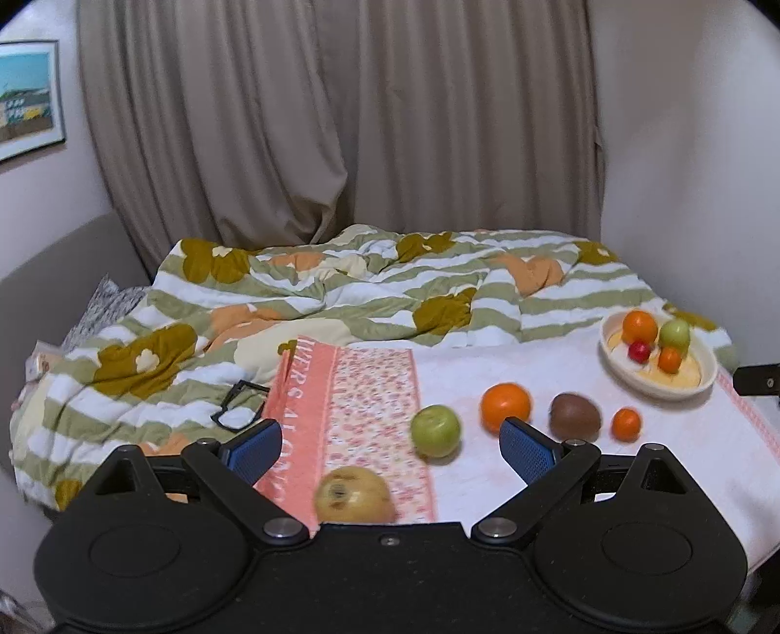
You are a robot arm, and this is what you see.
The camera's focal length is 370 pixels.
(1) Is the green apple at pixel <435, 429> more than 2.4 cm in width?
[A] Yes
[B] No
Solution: [A] Yes
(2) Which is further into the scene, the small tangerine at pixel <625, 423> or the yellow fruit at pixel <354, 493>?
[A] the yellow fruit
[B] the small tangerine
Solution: [B] the small tangerine
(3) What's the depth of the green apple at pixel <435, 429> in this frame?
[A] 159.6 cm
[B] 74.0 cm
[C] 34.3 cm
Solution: [C] 34.3 cm
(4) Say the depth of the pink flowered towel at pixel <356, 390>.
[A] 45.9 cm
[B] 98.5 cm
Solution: [A] 45.9 cm
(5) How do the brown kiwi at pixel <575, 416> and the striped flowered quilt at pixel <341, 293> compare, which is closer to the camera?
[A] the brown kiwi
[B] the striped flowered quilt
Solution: [A] the brown kiwi
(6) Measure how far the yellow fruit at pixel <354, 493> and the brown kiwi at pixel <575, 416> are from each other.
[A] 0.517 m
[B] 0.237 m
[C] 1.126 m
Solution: [B] 0.237 m
